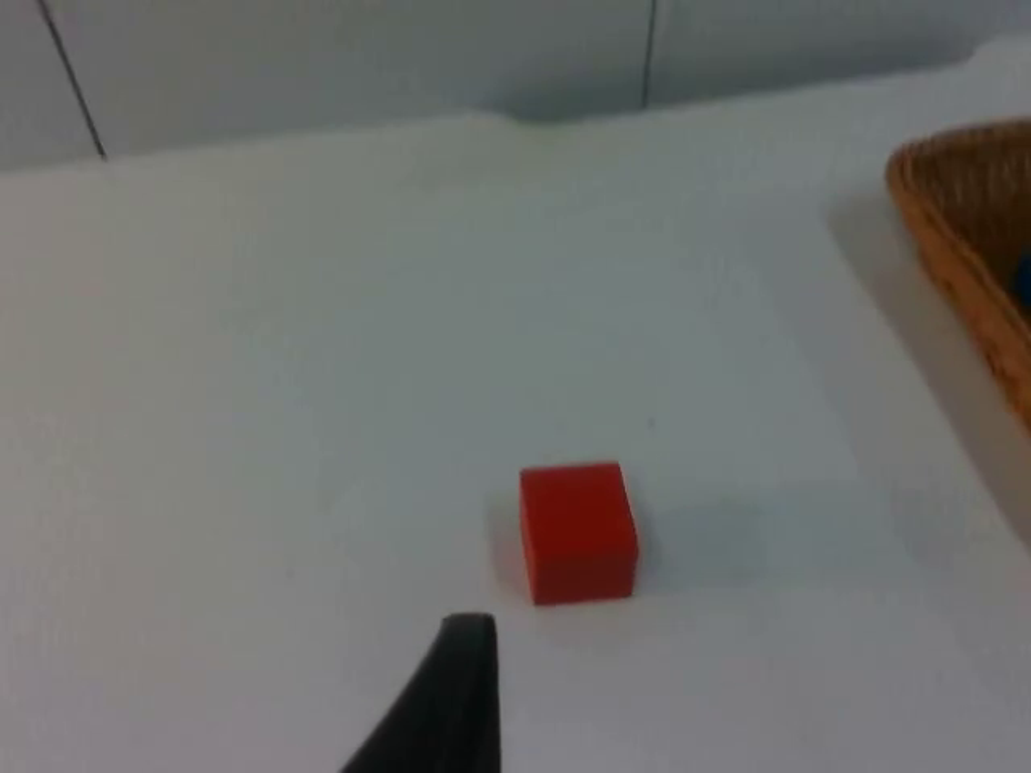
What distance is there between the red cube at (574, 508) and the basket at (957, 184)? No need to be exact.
14 inches
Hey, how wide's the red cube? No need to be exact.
2 inches
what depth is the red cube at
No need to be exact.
18 inches
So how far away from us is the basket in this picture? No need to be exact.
25 inches
